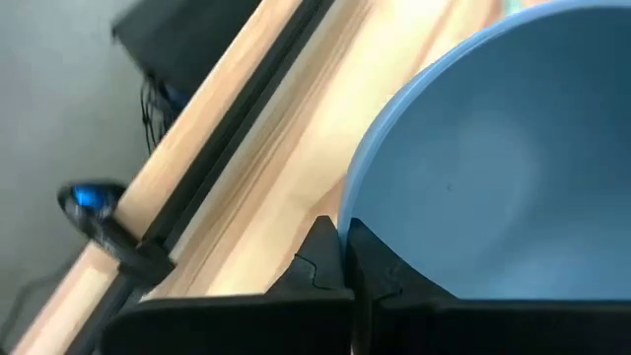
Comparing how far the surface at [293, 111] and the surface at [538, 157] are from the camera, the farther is the surface at [293, 111].
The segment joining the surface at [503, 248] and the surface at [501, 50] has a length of 9 centimeters.
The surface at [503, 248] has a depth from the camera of 14 centimeters.
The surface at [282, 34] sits 25 centimeters from the camera.
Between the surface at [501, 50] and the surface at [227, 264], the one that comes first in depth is the surface at [501, 50].
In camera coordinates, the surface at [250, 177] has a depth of 25 centimeters.
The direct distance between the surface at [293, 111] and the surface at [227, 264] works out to 13 centimeters.
